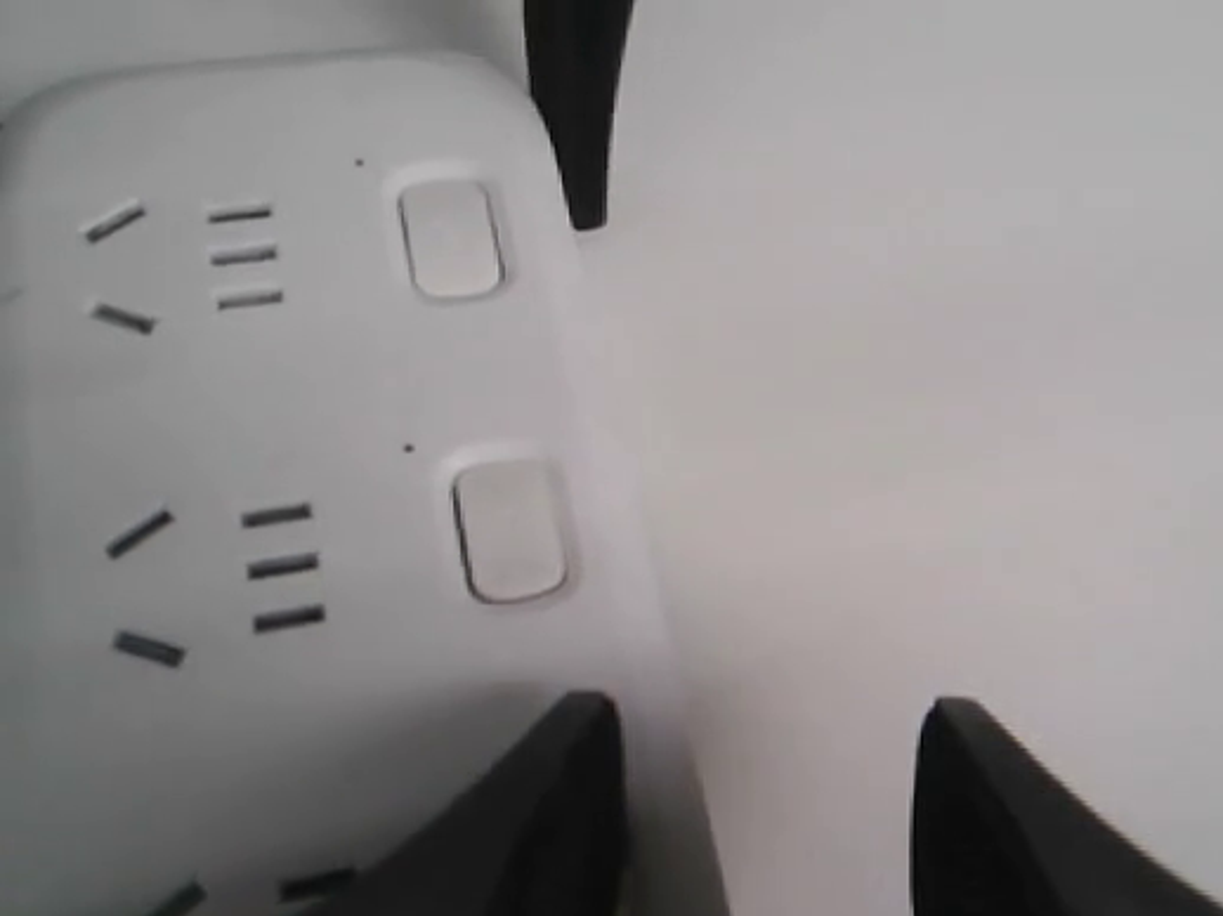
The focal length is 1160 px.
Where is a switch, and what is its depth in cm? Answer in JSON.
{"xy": [449, 213], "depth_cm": 15.5}
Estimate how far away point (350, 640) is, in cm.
13.3
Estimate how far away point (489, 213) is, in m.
0.156
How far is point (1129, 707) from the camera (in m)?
0.176
